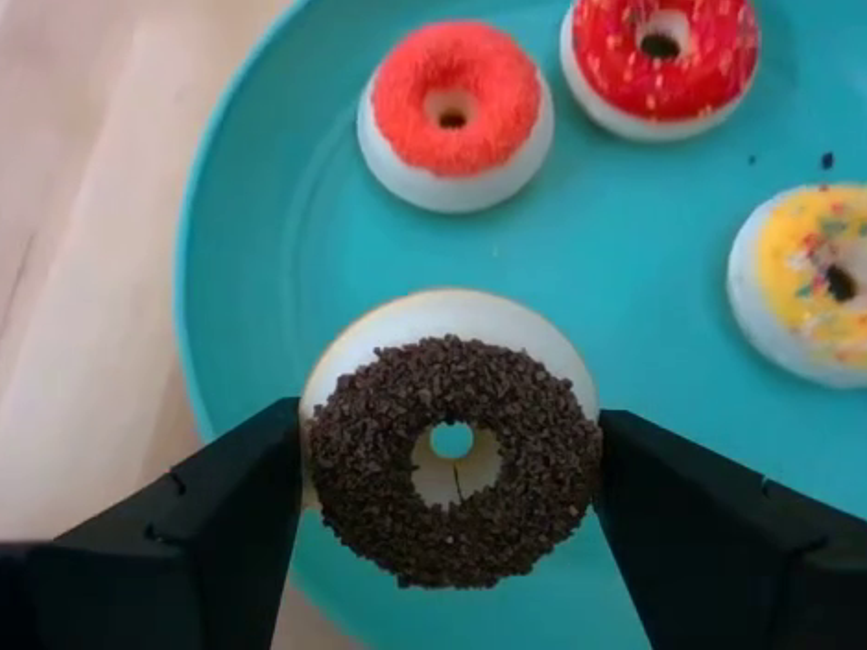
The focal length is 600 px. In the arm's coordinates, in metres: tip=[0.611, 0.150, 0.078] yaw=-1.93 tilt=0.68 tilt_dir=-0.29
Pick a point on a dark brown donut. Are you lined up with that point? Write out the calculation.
Dark brown donut: pixel (443, 381)
Spot straight below the gripper: (453, 426)
Offset right in the picture ≈ -0.001 m
Offset up in the picture ≈ 0.004 m
Picture right, in the arm's axes = (cos(yaw), sin(yaw)) = (cos(-1.93), sin(-1.93)) = (-0.352, -0.936)
Picture up, in the arm's axes = (-sin(yaw), cos(yaw)) = (0.936, -0.352)
Move = offset right × picture right + offset up × picture up = -0.001 × (-0.352, -0.936) + 0.004 × (0.936, -0.352) = (0.004, 0.000) m
Goal = tip + move = (0.611, 0.150) + (0.004, 0.000) = (0.615, 0.150) m
Length of the move = √(0.004² + 0.000²) = 0.004 m
Lined up (within 0.02 m)? 0.004 < 0.02, so yes
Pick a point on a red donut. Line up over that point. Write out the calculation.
Red donut: pixel (665, 37)
Spot straight below the gripper: (453, 426)
Offset right in the picture ≈ 0.059 m
Offset up in the picture ≈ 0.103 m
Picture right, in the arm's axes = (cos(yaw), sin(yaw)) = (cos(-1.93), sin(-1.93)) = (-0.352, -0.936)
Picture up, in the arm's axes = (-sin(yaw), cos(yaw)) = (0.936, -0.352)
Move = offset right × picture right + offset up × picture up = 0.059 × (-0.352, -0.936) + 0.103 × (0.936, -0.352) = (0.076, -0.091) m
Goal = tip + move = (0.611, 0.150) + (0.076, -0.091) = (0.687, 0.059) m
Length of the move = √(0.076² + (-0.091)²) = 0.119 m
Lined up to begin with (within 0.02 m)? 0.119 ≥ 0.02, so no
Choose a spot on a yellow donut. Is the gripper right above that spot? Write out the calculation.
Yellow donut: pixel (858, 277)
Spot straight below the gripper: (453, 426)
Offset right in the picture ≈ 0.098 m
Offset up in the picture ≈ 0.038 m
Picture right, in the arm's axes = (cos(yaw), sin(yaw)) = (cos(-1.93), sin(-1.93)) = (-0.352, -0.936)
Picture up, in the arm's axes = (-sin(yaw), cos(yaw)) = (0.936, -0.352)
Move = offset right × picture right + offset up × picture up = 0.098 × (-0.352, -0.936) + 0.038 × (0.936, -0.352) = (0.001, -0.105) m
Goal = tip + move = (0.611, 0.150) + (0.001, -0.105) = (0.612, 0.045) m
Length of the move = √(0.001² + (-0.105)²) = 0.105 m
Lined up (within 0.02 m)? 0.105 ≥ 0.02, so no
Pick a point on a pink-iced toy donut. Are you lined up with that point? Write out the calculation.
Pink-iced toy donut: pixel (456, 102)
Spot straight below the gripper: (453, 426)
Offset right in the picture ≈ 0.004 m
Offset up in the picture ≈ 0.086 m
Picture right, in the arm's axes = (cos(yaw), sin(yaw)) = (cos(-1.93), sin(-1.93)) = (-0.352, -0.936)
Picture up, in the arm's axes = (-sin(yaw), cos(yaw)) = (0.936, -0.352)
Move = offset right × picture right + offset up × picture up = 0.004 × (-0.352, -0.936) + 0.086 × (0.936, -0.352) = (0.079, -0.034) m
Goal = tip + move = (0.611, 0.150) + (0.079, -0.034) = (0.690, 0.116) m
Length of the move = √(0.079² + (-0.034)²) = 0.086 m
Lined up (within 0.02 m)? 0.086 ≥ 0.02, so no
